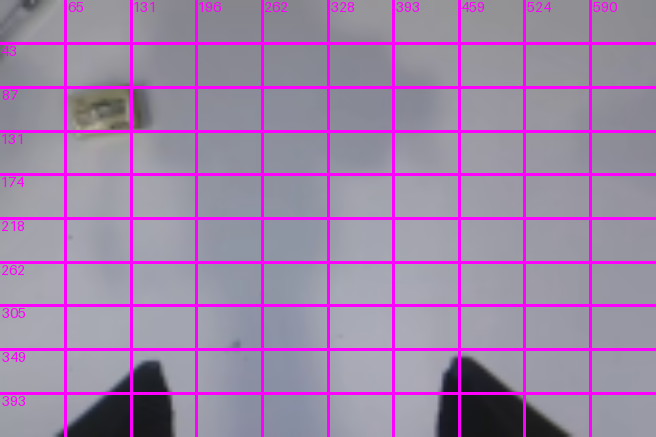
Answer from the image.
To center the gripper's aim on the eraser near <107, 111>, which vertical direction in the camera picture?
up
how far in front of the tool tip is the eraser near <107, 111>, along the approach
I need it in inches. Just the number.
8
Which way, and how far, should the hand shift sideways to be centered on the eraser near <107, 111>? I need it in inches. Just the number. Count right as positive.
-4
